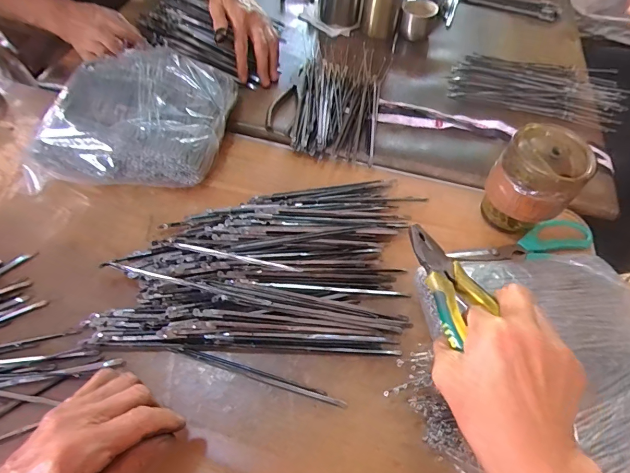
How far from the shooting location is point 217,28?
21.36 inches

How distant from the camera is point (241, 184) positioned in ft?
1.62

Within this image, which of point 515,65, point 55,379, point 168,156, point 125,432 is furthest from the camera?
point 515,65

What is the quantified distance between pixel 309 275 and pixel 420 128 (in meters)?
0.30

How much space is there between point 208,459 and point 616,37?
3.998 ft

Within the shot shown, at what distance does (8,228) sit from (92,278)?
198 mm

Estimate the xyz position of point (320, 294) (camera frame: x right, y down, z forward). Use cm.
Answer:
(0.6, 6.0, 38.4)

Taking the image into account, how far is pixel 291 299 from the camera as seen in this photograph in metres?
0.37

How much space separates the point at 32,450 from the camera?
0.726ft

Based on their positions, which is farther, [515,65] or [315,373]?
[515,65]

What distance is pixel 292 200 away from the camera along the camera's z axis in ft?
1.47

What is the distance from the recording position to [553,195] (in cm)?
37.0

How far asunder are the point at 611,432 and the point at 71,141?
0.58m

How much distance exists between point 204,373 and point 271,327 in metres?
0.07

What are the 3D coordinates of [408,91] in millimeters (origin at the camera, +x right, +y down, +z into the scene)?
(148, -229, 580)

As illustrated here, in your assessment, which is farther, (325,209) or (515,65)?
(515,65)

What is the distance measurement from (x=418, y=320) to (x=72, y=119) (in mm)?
483

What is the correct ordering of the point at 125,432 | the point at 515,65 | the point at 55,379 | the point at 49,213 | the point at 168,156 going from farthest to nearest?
the point at 515,65 > the point at 49,213 > the point at 168,156 > the point at 55,379 > the point at 125,432

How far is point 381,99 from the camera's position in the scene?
0.57 meters

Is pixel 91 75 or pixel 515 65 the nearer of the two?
pixel 91 75

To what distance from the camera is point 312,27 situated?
69.9 cm

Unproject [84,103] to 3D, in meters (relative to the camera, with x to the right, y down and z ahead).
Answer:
(-0.291, -0.168, 0.461)

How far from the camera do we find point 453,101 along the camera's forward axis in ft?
1.86
